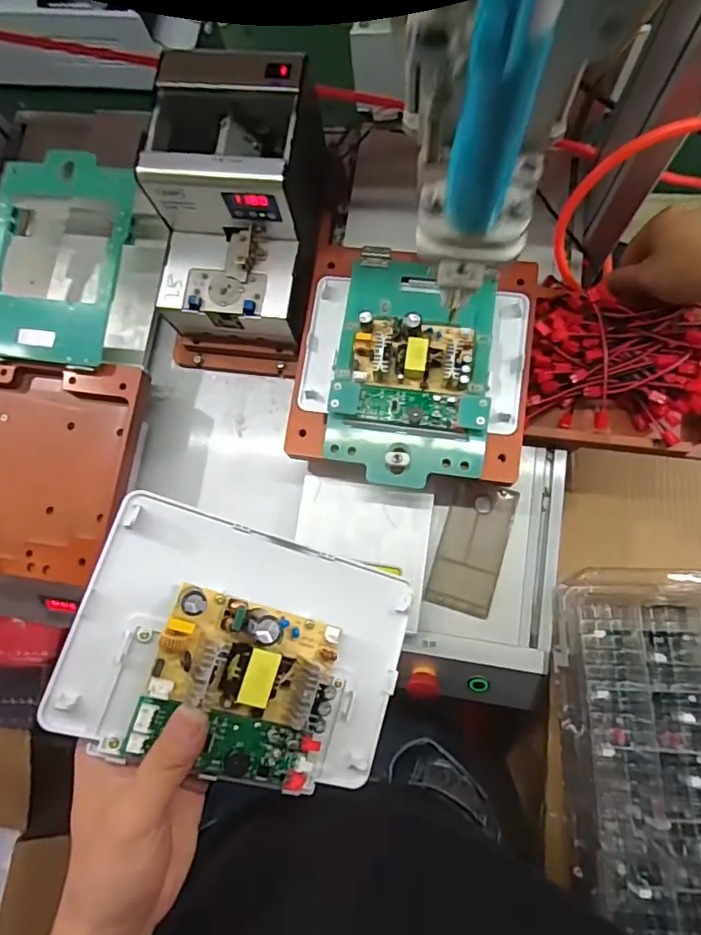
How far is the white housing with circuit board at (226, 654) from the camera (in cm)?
30.1
